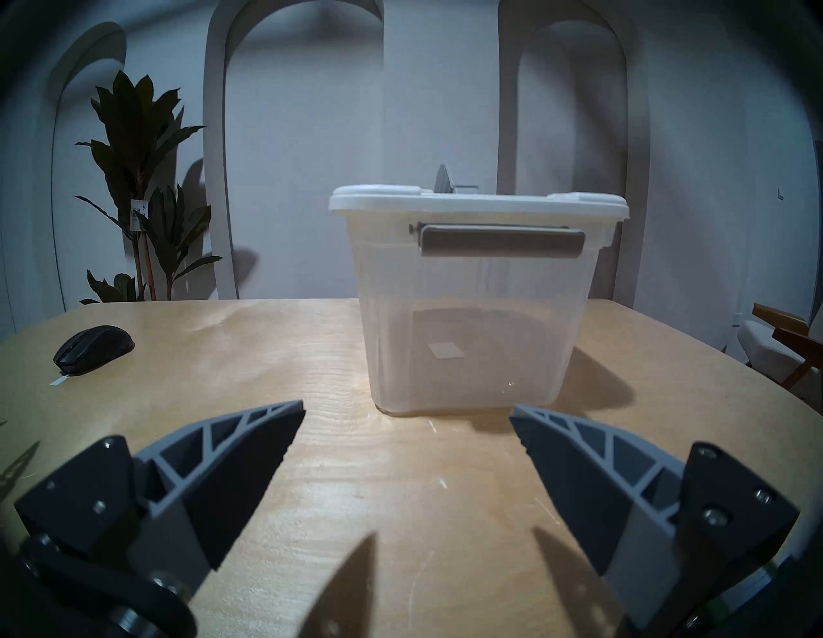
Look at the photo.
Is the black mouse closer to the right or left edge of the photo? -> left
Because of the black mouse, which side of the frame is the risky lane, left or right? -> left
